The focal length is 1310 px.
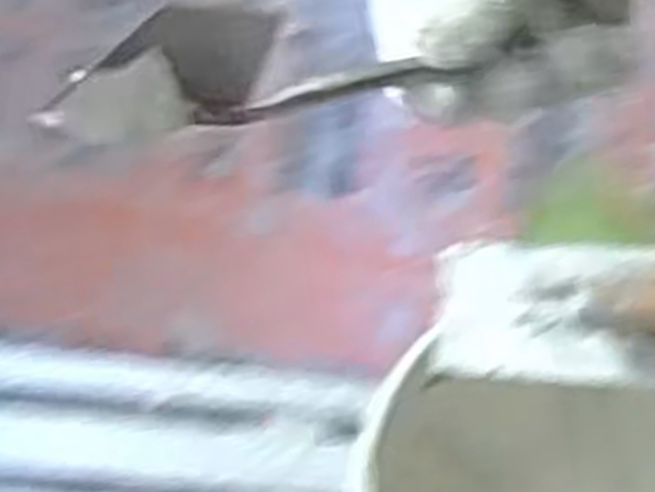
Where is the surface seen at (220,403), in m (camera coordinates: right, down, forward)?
(-0.094, 0.141, 1.191)

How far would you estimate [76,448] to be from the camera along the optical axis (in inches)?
46.85

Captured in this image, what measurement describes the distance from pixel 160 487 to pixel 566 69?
862mm

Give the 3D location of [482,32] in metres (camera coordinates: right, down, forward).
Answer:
(0.043, -0.060, 0.367)

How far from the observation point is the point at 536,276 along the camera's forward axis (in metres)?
0.808

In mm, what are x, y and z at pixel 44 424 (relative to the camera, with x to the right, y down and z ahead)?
(-249, 159, 1203)

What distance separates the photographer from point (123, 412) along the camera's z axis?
3.938 feet

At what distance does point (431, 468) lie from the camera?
96.7 cm

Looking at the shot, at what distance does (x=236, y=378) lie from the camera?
119.9cm

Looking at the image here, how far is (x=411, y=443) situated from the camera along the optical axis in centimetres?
97.1

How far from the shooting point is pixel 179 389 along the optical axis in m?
1.199

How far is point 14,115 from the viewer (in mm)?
2430

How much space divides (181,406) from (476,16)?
0.871 meters

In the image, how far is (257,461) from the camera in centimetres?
116.9
